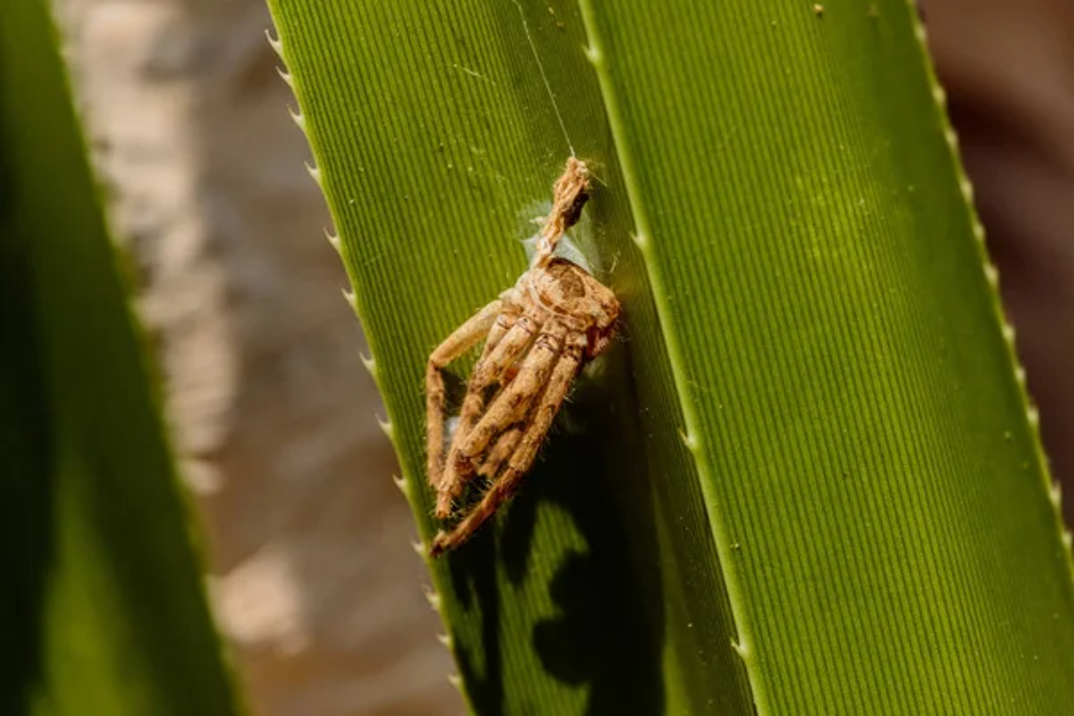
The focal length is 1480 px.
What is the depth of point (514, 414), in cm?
15.8
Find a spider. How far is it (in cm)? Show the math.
Pixel: (516, 369)
Edges: (434, 555), (588, 169)
Size in pixels = √((588 − 434)² + (555 − 169)²) = 416 px
Actual size ≈ 4.4 cm
Distance from the camera = focal length × actual size / size in pixels = 1480 × 4.4 / 416 = 15.7 cm
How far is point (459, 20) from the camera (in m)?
0.152
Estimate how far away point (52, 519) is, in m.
0.180
